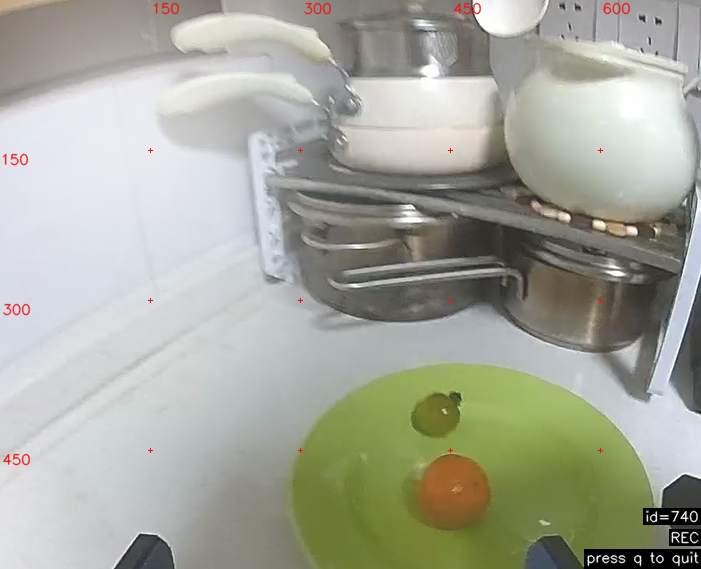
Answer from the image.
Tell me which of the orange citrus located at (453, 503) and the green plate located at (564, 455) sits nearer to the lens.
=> The orange citrus.
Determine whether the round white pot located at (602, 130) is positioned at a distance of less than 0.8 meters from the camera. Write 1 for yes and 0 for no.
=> 1
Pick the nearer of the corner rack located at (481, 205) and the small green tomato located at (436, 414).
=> The small green tomato.
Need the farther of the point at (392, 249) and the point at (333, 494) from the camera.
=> The point at (392, 249).
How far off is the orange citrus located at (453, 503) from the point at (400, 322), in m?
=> 0.245 meters.
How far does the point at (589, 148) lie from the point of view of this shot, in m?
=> 0.316 meters.
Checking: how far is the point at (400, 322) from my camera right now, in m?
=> 0.479 meters.
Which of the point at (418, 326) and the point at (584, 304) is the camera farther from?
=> The point at (418, 326).
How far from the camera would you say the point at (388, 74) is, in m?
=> 0.419 meters.
